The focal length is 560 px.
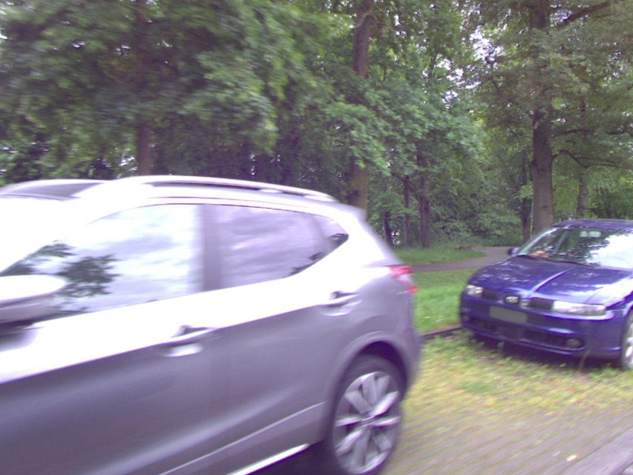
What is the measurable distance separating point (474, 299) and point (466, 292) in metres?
0.20

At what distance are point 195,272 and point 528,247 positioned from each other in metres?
4.84

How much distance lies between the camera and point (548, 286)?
228 inches

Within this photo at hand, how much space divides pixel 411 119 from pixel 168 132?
5.23 meters

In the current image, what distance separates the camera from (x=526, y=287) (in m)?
5.91

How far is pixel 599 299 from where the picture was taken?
219 inches

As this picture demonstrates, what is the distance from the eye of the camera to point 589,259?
21.5ft

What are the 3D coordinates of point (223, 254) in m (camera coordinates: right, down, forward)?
(-0.42, 0.07, 2.50)

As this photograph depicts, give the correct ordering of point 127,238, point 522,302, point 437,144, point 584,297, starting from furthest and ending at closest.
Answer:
point 437,144, point 522,302, point 584,297, point 127,238

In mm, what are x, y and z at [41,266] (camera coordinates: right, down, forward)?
(-995, 101, 1967)

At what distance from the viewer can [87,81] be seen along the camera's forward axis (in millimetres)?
7535

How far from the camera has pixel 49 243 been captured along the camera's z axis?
1973mm

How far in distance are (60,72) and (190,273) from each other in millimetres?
4048

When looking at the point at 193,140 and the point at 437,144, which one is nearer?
the point at 193,140

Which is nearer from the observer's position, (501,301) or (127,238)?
(127,238)

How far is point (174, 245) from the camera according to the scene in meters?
2.41

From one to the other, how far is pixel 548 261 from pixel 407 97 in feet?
23.8

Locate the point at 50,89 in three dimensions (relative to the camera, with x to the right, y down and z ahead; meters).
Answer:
(-3.57, -1.91, 7.23)

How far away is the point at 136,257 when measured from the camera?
224cm

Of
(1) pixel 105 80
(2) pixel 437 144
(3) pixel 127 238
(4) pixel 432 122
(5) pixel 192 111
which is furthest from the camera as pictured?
(2) pixel 437 144

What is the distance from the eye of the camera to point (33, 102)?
718 cm

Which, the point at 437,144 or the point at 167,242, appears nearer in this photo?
the point at 167,242

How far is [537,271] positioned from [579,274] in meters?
0.40
